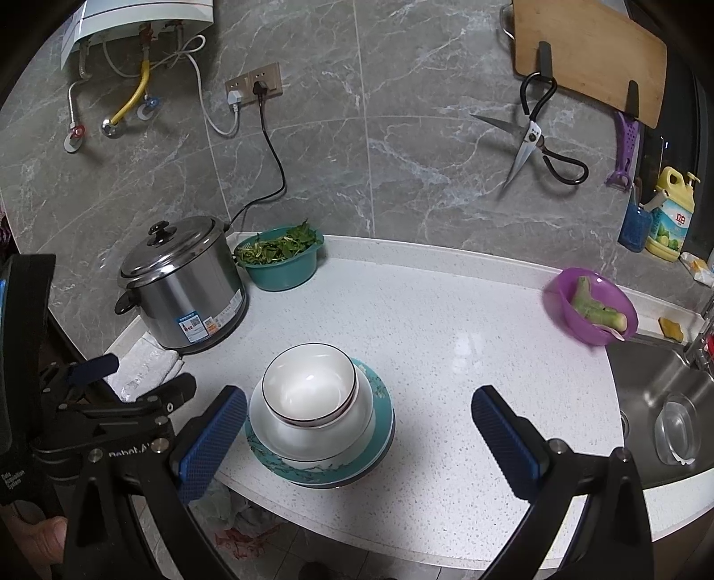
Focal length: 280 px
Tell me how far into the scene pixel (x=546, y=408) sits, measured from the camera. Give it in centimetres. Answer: 30.8
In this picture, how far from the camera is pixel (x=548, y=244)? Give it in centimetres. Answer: 43.7
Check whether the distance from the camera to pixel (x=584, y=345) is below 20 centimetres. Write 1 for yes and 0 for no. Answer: 0
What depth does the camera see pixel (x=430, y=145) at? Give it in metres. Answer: 0.409
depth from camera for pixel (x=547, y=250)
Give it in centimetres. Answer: 44.6
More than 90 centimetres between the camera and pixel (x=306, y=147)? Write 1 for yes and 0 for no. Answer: 0
